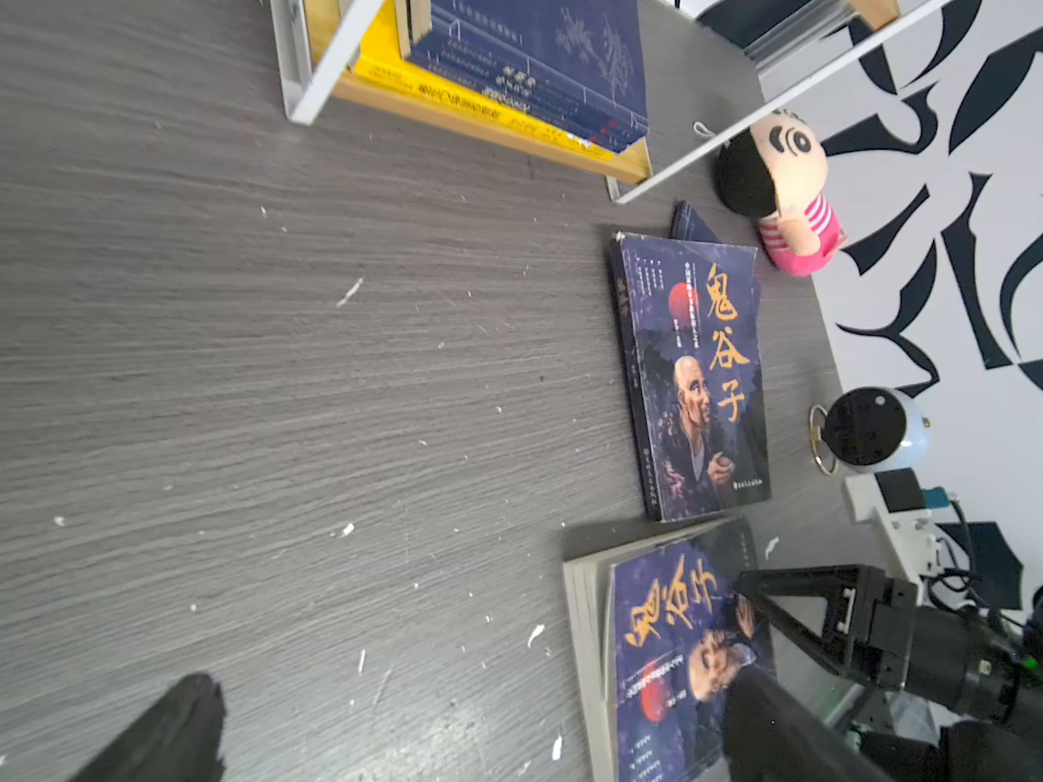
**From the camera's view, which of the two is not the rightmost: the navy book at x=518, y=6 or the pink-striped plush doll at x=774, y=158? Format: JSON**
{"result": "the navy book"}

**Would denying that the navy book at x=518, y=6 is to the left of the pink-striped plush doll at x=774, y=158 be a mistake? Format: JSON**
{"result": "yes"}

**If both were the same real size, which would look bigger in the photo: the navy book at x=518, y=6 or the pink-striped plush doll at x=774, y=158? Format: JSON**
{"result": "the navy book"}

